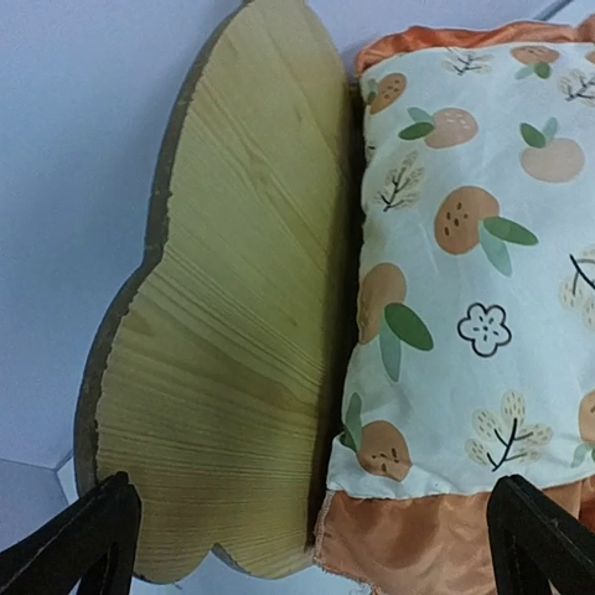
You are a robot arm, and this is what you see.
Question: Would the fruit-print mattress cushion at (542, 319) be too far away for the gripper fingertips to reach if they can move at most 10 inches in a straight line?
Answer: No

Question: To back off from the headboard at (211, 387), should the gripper slide right or left?
Answer: right

Question: Will the fingertips go beyond the headboard at (211, 387) if the gripper is pushed forward 1 inch?
Answer: No

